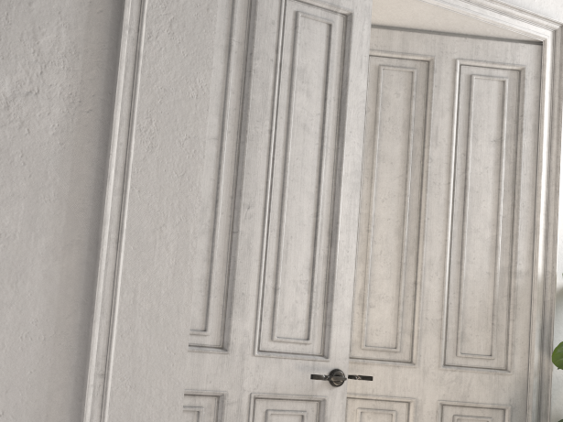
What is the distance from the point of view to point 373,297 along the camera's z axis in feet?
13.5

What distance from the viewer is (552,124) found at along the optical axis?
14.2ft

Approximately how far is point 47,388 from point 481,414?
7.25ft

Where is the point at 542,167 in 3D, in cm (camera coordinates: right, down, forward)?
(135, -23, 426)

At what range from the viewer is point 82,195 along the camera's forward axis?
3114 mm

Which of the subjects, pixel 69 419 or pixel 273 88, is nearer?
pixel 69 419

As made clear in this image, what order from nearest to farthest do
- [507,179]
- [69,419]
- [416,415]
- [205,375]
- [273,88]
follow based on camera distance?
[69,419] → [205,375] → [273,88] → [416,415] → [507,179]

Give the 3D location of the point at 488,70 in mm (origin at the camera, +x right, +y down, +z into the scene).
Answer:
(1093, -742, 4367)

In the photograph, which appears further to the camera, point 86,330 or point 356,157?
point 356,157

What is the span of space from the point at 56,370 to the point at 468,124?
2.48m

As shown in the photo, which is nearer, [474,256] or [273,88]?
[273,88]

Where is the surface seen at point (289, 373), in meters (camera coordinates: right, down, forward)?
(0.04, 0.70, 3.47)

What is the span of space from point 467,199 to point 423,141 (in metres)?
0.38

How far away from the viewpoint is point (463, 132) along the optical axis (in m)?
4.30

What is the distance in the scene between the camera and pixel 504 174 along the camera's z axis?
4.28 meters

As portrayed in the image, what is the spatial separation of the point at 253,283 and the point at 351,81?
1.07 metres

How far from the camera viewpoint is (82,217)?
3103 mm

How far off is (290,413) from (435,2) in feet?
6.89

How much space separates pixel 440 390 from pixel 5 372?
7.09ft

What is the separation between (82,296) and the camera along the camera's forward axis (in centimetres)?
307

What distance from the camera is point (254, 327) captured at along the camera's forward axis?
11.2ft

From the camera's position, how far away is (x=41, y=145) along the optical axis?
3063 mm

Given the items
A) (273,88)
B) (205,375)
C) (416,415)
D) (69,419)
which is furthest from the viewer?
(416,415)
